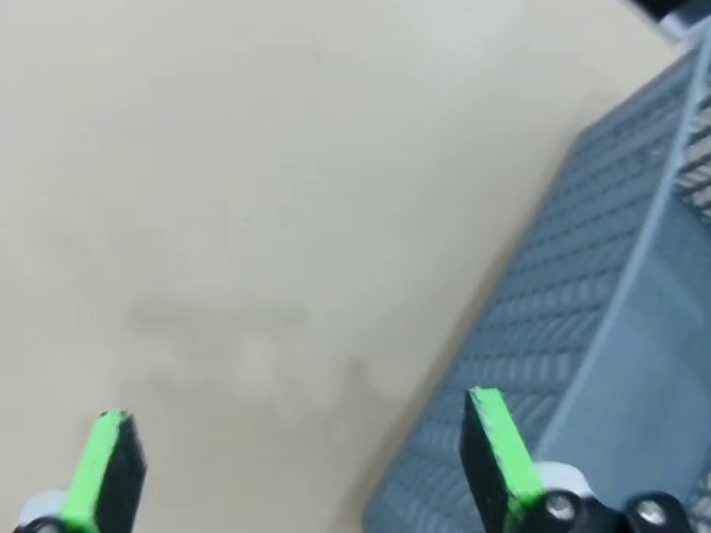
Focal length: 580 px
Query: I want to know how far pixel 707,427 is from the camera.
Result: 12.9 inches.
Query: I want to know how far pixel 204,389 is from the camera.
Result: 10.2 inches.
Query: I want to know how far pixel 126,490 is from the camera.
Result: 4.6 inches.
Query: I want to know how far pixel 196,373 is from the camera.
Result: 10.2 inches.
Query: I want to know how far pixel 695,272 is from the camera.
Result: 13.5 inches.
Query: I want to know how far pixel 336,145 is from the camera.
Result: 11.6 inches.
